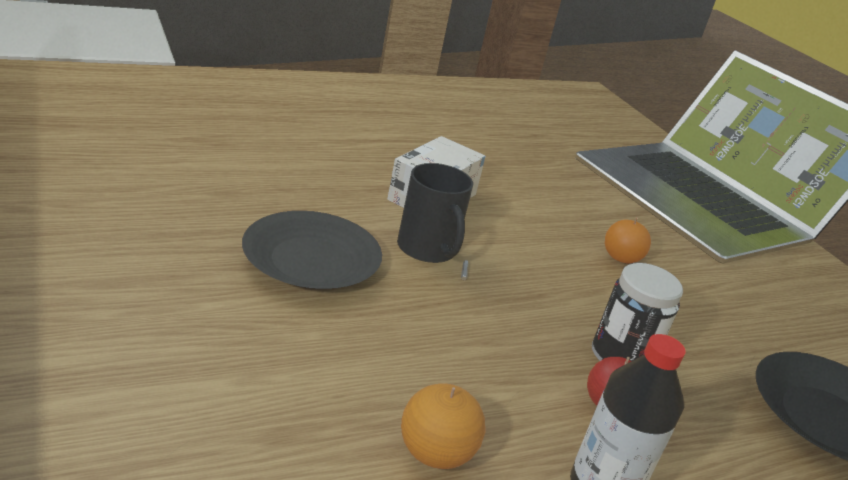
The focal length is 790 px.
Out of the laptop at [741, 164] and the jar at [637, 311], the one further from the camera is the laptop.
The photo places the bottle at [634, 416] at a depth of 65.1cm.
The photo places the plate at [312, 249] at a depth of 96.6cm.
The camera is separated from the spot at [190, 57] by 342.4cm.
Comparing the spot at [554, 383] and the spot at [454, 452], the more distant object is the spot at [554, 383].
